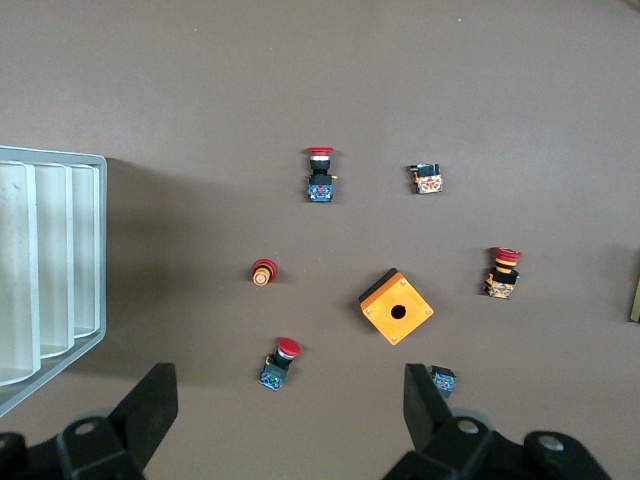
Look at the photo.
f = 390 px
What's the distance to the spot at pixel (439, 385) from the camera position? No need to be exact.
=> ~62 cm
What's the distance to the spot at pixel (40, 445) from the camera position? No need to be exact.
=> ~11 cm
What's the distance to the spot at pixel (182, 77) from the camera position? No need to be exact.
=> ~56 cm
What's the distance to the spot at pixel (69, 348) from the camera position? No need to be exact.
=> ~53 cm
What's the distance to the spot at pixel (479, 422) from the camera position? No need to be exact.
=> ~11 cm
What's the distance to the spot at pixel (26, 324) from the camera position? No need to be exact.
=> ~45 cm
